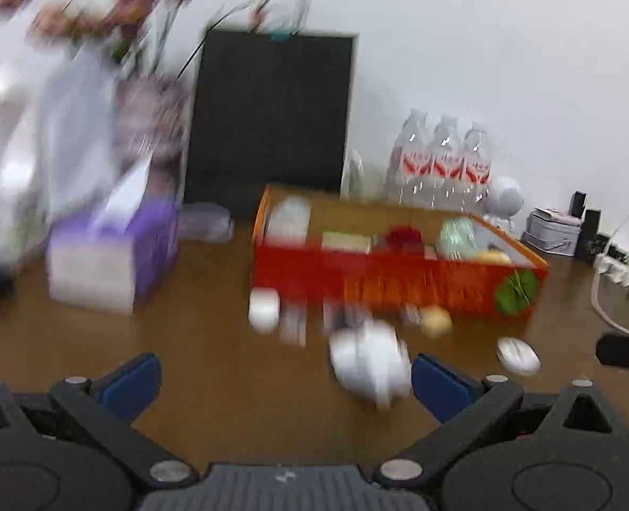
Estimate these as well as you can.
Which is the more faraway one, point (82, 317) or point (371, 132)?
Point (371, 132)
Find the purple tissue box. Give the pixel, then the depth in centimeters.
(111, 256), 32.4 cm
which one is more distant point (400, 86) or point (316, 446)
Point (400, 86)
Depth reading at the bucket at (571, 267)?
Not in view
